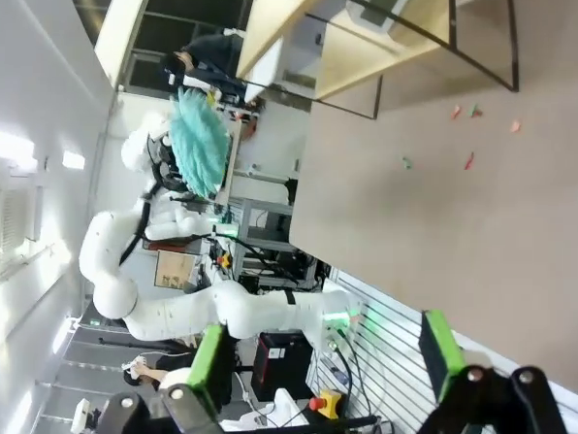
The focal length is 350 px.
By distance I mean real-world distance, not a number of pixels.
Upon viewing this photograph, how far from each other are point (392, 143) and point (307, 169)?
0.434 m

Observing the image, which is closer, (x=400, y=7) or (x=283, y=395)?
(x=400, y=7)

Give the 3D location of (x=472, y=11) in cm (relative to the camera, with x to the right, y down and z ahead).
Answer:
(34.3, -38.5, 50.7)

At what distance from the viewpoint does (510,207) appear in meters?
0.431

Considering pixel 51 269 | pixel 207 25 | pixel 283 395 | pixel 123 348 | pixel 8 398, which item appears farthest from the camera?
pixel 207 25

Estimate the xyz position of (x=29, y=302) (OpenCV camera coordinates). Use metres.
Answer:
(-2.424, 0.788, 2.553)

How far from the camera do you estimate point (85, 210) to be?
4.671 meters

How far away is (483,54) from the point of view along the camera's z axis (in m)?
0.489

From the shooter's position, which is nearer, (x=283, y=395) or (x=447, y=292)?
(x=447, y=292)

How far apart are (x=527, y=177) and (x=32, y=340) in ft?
12.727

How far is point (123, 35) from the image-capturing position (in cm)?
433.6

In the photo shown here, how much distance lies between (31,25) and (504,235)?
9.398 feet

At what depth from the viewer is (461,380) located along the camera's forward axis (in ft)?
0.316

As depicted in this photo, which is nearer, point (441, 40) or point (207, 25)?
point (441, 40)

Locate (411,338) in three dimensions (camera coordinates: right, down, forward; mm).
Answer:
(290, 285, 755)

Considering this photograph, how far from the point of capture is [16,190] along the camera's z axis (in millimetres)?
2199

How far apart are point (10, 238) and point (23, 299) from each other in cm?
63.3

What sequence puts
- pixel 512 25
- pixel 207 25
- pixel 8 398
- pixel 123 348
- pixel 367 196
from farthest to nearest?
pixel 207 25 > pixel 123 348 > pixel 8 398 > pixel 367 196 > pixel 512 25

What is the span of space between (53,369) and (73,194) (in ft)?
7.182

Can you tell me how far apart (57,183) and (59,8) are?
1927mm

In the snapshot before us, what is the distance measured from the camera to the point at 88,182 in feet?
15.107

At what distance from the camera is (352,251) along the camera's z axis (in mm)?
808

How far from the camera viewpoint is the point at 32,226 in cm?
261.7
